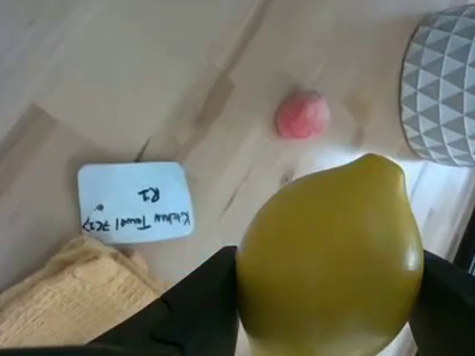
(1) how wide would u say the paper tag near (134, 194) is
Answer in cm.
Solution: around 4.6 cm
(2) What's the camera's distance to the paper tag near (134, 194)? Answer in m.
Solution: around 0.165 m
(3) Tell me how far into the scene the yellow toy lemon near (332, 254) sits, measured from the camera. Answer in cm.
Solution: around 8.1 cm
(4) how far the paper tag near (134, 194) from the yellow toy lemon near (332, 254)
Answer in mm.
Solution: around 113 mm
